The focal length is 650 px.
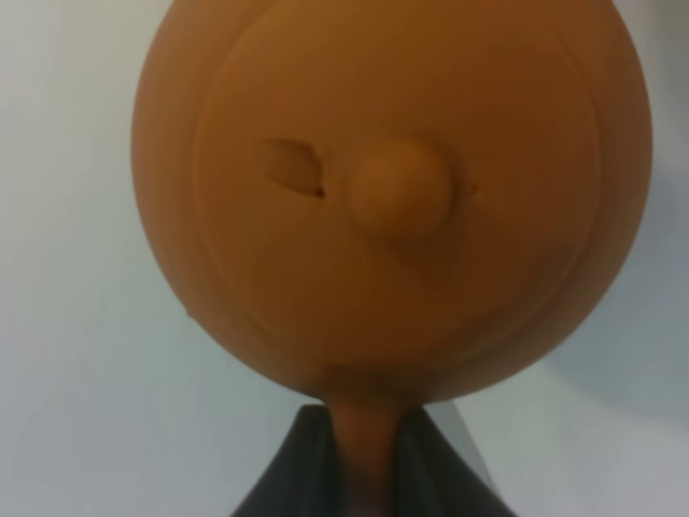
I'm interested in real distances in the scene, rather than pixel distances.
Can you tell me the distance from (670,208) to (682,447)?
0.075m

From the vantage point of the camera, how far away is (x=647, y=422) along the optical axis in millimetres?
190

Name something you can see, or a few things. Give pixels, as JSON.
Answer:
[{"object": "brown teapot", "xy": [393, 193]}]

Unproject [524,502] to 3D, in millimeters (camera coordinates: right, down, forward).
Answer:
(76, 102, 274)

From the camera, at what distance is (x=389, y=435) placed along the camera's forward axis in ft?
0.314

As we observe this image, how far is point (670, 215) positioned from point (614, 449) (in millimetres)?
91

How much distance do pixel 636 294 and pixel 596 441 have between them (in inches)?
2.60

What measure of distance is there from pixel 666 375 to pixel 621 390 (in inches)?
0.74

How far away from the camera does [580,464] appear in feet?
0.744

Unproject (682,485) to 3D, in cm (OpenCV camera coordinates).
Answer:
(9.8, 6.6, 19.1)

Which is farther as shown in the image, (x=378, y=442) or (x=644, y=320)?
(x=644, y=320)

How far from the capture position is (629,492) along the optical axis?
0.212 meters

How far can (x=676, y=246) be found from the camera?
0.504 feet

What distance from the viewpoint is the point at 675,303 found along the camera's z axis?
0.162m

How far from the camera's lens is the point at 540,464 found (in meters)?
0.248

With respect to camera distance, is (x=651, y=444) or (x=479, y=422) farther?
(x=479, y=422)

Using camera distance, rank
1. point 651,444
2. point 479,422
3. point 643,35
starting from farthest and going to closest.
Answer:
point 479,422
point 651,444
point 643,35

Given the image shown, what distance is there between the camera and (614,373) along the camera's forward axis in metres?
0.191
